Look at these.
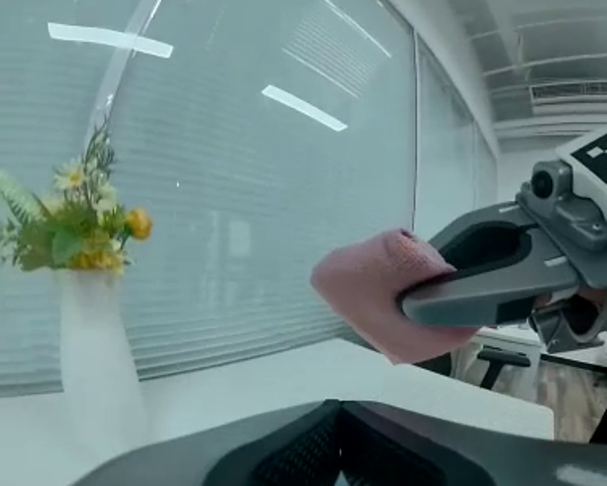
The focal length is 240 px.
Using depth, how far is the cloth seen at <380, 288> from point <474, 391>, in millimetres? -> It comes to 493 mm.
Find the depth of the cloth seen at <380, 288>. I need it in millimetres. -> 132 mm or so.
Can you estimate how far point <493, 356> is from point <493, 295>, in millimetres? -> approx 1049 mm
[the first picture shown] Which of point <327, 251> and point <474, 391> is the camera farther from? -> That would be point <327, 251>.
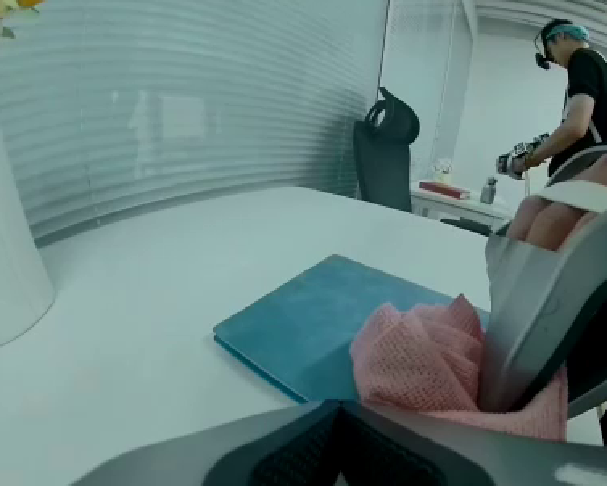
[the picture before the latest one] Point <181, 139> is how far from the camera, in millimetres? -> About 482 mm.
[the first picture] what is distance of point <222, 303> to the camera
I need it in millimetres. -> Point <222, 303> sits about 547 mm away.
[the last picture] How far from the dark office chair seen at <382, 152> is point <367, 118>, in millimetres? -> Close to 154 mm.
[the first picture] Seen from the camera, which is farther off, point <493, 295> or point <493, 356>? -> Point <493, 356>, I'd say.
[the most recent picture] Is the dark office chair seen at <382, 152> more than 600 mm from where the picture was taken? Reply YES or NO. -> YES
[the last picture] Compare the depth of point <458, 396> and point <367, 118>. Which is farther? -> Point <367, 118>, I'd say.
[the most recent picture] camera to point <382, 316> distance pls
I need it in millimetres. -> It's about 112 mm away.
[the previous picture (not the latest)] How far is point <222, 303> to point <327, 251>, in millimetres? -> It comes to 346 mm.
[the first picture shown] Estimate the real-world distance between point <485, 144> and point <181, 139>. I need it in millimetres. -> My estimate is 2577 mm.
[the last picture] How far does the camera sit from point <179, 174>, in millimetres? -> It's 484 mm away.
